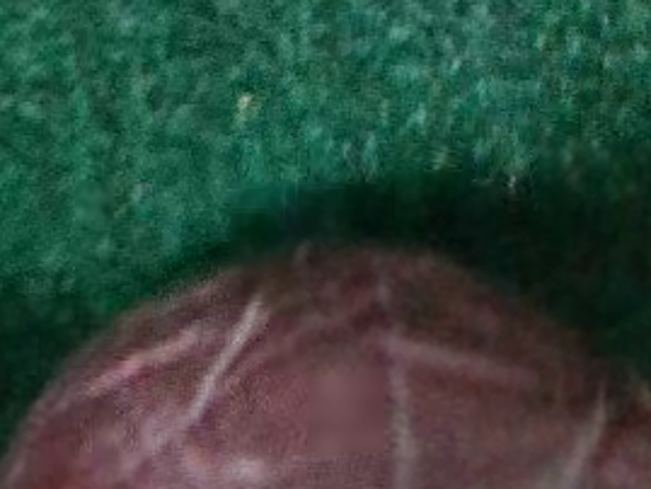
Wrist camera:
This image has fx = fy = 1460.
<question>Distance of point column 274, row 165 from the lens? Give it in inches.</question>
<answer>5.2 inches</answer>
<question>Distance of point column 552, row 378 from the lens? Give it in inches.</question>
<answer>3.8 inches</answer>
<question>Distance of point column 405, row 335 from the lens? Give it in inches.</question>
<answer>3.8 inches</answer>
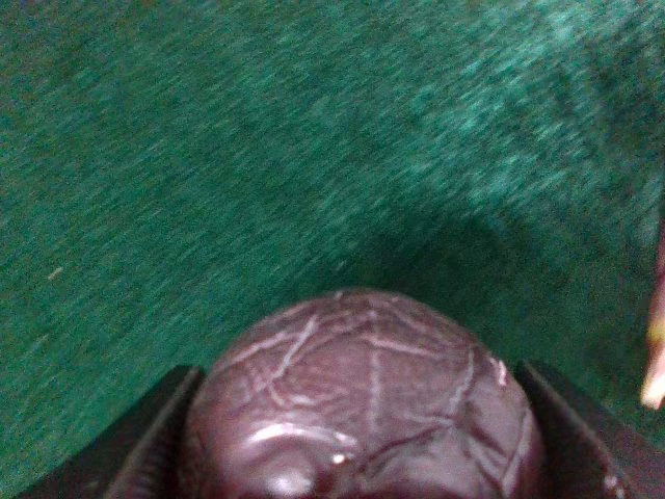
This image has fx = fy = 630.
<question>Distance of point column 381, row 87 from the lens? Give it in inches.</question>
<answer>8.2 inches</answer>
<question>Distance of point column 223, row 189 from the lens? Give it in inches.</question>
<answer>7.9 inches</answer>
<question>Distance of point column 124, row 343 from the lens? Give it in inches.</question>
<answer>7.7 inches</answer>
